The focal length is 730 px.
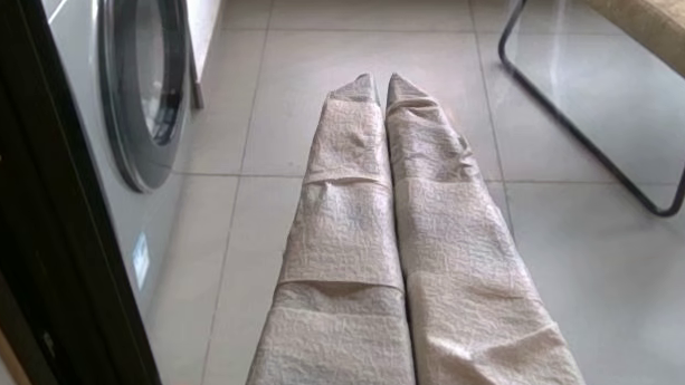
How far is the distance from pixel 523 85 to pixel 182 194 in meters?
0.85

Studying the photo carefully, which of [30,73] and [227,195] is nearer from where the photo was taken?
[30,73]

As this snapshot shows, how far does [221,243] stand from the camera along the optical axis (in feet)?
4.74

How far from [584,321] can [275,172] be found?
686 millimetres

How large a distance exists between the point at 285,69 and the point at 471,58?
0.47 meters

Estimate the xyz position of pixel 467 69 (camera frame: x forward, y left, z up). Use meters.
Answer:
(1.803, -0.311, 0.304)

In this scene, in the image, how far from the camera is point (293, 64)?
1810mm

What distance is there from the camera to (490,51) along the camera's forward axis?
6.052 feet

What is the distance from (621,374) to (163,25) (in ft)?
3.29

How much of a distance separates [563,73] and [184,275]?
1037mm

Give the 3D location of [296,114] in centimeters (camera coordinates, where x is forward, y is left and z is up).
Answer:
(169.0, 10.7, 18.1)

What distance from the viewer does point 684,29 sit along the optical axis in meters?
1.28

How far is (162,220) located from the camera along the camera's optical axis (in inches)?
51.62

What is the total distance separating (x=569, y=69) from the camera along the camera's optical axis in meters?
1.79

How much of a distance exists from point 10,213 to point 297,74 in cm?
114.4

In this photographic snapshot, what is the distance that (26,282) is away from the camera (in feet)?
2.51

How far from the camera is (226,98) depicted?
1.72m

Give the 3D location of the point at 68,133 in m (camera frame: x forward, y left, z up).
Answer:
(0.650, 0.249, 0.053)

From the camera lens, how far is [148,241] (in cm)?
121.7
